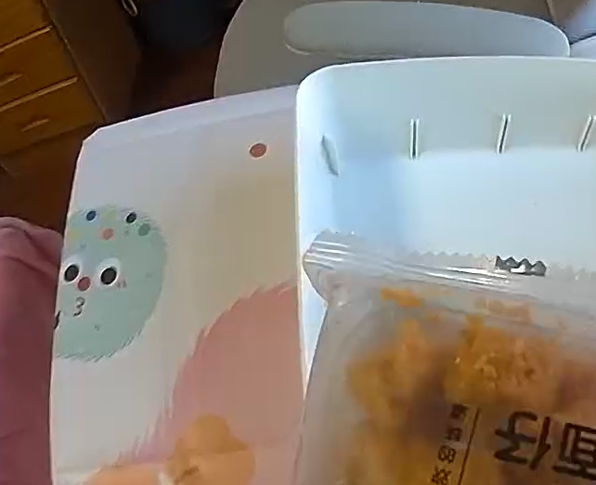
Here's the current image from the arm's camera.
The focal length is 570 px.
Report the depth value at the spot at [136, 478].
A. 49.3 centimeters B. 31.4 centimeters
B
how far is it the spot at [467, 120] to the spot at [350, 260]
A. 28.4 centimeters B. 132.7 centimeters C. 61.4 centimeters
A
Give the 3D distance separating the spot at [58, 444] and the spot at [200, 235].
A. 8.6 centimeters B. 16.4 centimeters
B
What's the camera's distance to the spot at [350, 260]?
A. 6.5 centimeters B. 4.4 centimeters C. 9.8 centimeters
C
If I'm looking through this camera, how far away is the spot at [509, 244]?
A. 34.1 centimeters B. 23.6 centimeters
A
